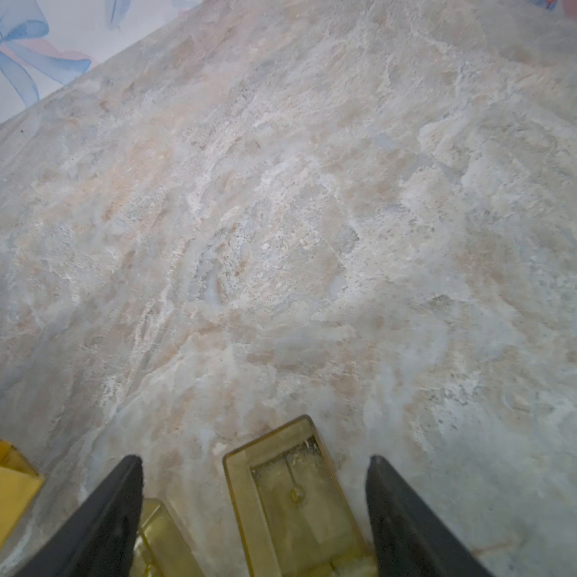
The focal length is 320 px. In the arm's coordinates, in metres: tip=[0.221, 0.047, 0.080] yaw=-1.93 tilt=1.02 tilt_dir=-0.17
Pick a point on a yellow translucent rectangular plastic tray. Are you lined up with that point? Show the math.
Yellow translucent rectangular plastic tray: at (287, 499)
Spot straight below the gripper: (305, 481)
Offset right in the picture ≈ -0.009 m
Offset up in the picture ≈ -0.007 m
Picture right, in the arm's axes = (cos(yaw), sin(yaw)) = (cos(-1.93), sin(-1.93)) = (-0.352, -0.936)
Picture up, in the arm's axes = (-sin(yaw), cos(yaw)) = (0.936, -0.352)
Move = offset right * picture right + offset up * picture up = -0.009 * (-0.352, -0.936) + (-0.007) * (0.936, -0.352) = (-0.003, 0.011) m
Target = tip + move = (0.221, 0.047) + (-0.003, 0.011) = (0.218, 0.058) m
Distance to move = sqrt((-0.003)^2 + 0.011^2) = 0.011 m
Lined up (within 0.02 m)? 0.011 < 0.02, so yes
